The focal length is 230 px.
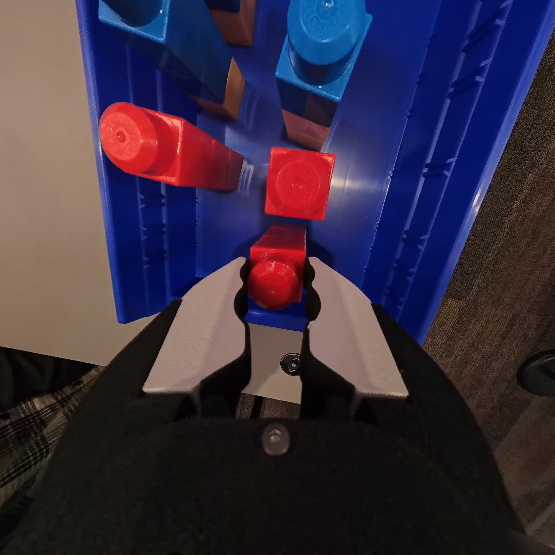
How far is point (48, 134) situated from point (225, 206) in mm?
189

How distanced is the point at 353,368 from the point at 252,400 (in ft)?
4.665

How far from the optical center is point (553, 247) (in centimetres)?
88.8

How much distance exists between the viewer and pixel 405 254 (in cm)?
17.7

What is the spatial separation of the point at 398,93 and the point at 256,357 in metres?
0.302

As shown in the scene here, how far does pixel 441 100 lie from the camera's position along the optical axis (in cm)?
15.5

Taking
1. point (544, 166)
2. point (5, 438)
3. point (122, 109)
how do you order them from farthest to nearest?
1. point (544, 166)
2. point (5, 438)
3. point (122, 109)

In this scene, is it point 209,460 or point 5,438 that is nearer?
point 209,460

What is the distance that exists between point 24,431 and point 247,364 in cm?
53.7

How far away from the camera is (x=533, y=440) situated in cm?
119.3

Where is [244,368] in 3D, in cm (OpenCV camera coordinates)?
(-1.0, 2.8, 7.2)

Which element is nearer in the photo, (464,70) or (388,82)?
(464,70)

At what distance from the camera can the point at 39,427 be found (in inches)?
14.91

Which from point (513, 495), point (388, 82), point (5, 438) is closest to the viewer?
point (388, 82)

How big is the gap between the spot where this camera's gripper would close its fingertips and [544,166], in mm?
1199

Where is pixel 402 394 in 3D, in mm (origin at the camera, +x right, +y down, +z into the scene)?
(33, 31, 62)

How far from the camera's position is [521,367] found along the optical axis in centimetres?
105.3

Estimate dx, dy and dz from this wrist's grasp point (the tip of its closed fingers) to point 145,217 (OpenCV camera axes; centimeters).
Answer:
(-9.9, -3.6, 3.2)

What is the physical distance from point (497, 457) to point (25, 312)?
2.014 meters

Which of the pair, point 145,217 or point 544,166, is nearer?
point 145,217

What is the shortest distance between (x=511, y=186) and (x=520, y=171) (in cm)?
5.0

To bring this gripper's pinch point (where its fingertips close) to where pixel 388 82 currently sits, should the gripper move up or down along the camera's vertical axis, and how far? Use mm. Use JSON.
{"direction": "up", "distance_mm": 148}

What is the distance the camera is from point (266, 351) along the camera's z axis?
29.3 centimetres

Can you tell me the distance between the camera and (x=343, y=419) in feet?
0.183

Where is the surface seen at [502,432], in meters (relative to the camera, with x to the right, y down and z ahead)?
(1.155, 0.793, 1.195)

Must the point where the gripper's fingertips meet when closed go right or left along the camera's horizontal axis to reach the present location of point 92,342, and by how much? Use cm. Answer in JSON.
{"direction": "left", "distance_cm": 25.3}

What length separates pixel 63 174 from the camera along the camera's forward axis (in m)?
0.244
